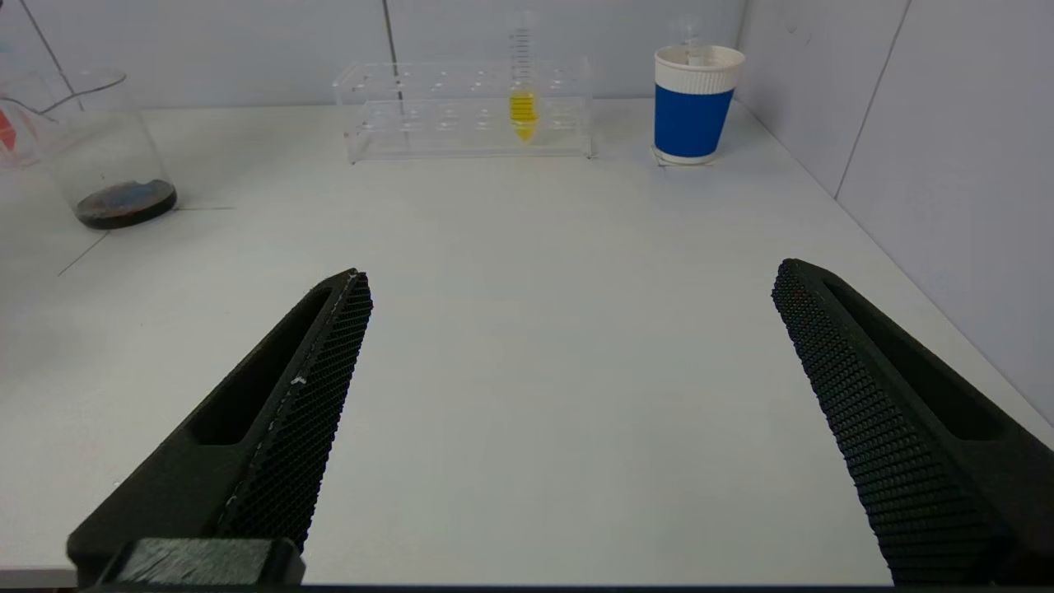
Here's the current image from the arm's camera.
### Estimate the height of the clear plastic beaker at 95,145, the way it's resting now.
102 mm.

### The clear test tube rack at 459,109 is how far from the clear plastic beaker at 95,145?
302 mm.

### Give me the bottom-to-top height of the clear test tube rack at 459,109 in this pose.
45 mm.

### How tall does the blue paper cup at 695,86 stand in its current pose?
89 mm.

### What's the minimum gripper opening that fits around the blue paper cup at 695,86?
63 mm.

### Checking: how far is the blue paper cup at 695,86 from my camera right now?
451 mm.

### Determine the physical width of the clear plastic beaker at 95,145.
77 mm.

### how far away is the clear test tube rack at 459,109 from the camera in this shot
543 mm.

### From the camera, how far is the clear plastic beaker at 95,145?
392 mm.

